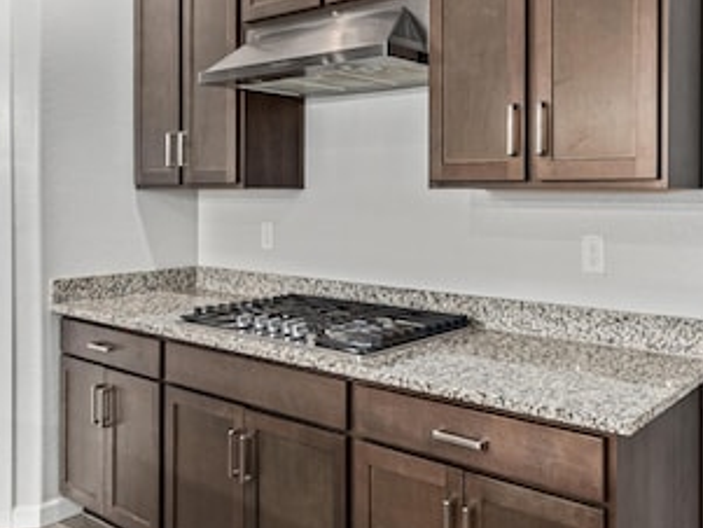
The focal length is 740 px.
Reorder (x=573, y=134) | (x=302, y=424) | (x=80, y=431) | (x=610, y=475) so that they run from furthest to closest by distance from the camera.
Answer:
1. (x=80, y=431)
2. (x=302, y=424)
3. (x=573, y=134)
4. (x=610, y=475)

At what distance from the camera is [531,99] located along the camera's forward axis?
1969 millimetres

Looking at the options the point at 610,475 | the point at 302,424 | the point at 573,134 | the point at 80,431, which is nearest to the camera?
the point at 610,475

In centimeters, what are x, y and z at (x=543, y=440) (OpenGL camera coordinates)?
(44, -40, -166)

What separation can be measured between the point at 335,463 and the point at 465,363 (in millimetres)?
464

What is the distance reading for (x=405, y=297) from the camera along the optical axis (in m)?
2.84

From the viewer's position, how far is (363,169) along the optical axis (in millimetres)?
2979

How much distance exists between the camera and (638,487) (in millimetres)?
1646

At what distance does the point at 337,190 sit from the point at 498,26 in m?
1.23

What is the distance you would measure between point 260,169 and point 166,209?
730mm

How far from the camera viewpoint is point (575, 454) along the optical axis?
1604 mm

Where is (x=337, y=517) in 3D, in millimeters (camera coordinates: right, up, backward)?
(-25, -702, -2165)

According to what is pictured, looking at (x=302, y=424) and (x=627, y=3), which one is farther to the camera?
(x=302, y=424)

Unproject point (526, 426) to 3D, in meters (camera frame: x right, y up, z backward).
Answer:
(0.41, -0.37, -1.69)

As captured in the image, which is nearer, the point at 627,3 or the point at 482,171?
the point at 627,3

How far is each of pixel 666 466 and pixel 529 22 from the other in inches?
48.0

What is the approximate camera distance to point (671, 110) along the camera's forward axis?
173cm

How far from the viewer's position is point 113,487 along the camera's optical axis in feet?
9.96

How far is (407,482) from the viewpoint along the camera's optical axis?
77.3 inches

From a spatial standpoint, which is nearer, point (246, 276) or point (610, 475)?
point (610, 475)

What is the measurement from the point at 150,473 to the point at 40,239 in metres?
1.07

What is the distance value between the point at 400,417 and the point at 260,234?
170 cm

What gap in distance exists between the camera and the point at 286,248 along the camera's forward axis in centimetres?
335
